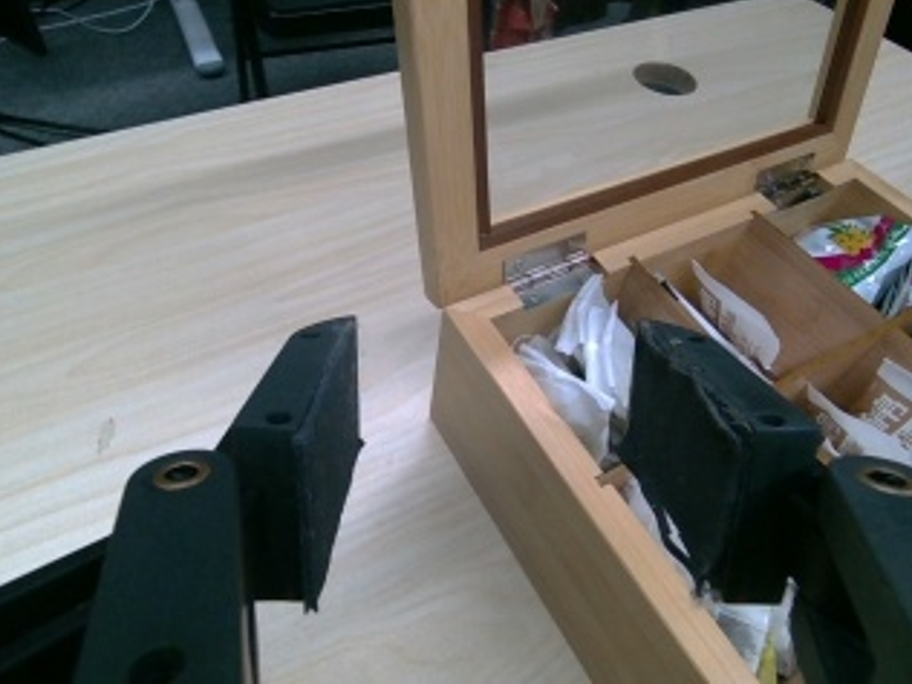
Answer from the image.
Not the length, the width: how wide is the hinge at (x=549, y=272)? 0.02 meters
